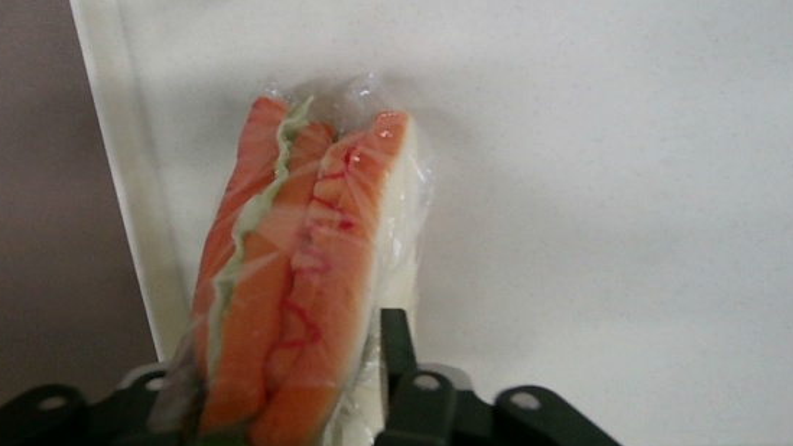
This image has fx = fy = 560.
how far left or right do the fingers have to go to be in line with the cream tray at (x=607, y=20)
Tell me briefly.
94 millimetres to the right, approximately.
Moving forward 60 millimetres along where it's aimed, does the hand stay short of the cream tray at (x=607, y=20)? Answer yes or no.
no
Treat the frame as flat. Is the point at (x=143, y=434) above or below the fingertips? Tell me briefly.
In the frame, the point at (x=143, y=434) is below the fingertips.
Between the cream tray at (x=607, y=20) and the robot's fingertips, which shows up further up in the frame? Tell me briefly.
In the frame, the cream tray at (x=607, y=20) appears further up.
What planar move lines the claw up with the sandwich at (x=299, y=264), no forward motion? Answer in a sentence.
Jog 1 millimetre to the left and 28 millimetres up.
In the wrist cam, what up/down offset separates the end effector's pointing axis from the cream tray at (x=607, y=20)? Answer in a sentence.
It's 92 millimetres up.
